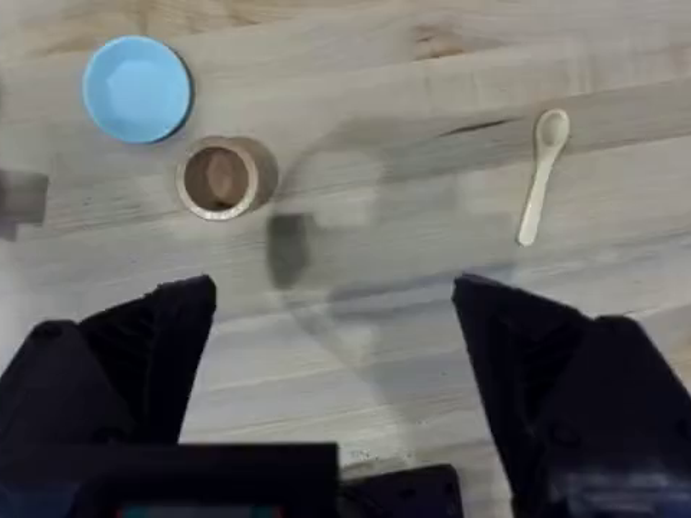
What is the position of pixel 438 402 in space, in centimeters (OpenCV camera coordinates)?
(7.8, 12.1, 44.9)

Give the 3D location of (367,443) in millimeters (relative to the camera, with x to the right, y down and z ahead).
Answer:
(19, 157, 450)

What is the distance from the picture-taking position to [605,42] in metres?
0.420

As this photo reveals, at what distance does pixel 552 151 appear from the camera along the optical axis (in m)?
0.423

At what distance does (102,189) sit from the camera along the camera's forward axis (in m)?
0.408

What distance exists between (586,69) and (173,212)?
347 millimetres

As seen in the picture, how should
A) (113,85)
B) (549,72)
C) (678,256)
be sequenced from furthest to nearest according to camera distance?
1. (678,256)
2. (549,72)
3. (113,85)

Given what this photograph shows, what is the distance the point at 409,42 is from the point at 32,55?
289mm

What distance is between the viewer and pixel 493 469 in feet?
1.511

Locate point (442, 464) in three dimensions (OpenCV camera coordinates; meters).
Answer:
(0.083, 0.176, 0.457)

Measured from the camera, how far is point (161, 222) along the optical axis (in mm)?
414

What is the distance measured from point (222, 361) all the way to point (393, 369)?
0.142 m

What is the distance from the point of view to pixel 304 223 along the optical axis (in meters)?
0.422

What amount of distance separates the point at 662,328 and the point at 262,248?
1.128 ft

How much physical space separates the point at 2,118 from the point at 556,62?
0.434 meters

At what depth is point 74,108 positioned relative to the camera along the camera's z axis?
1.308 ft

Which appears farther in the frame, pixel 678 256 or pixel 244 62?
pixel 678 256

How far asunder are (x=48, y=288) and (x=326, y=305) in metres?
0.223

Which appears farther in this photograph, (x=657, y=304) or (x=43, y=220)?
(x=657, y=304)

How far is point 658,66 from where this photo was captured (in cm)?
42.5

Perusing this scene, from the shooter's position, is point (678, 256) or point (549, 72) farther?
point (678, 256)

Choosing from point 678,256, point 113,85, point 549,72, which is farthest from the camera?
point 678,256

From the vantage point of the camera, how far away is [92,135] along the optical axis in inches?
15.83
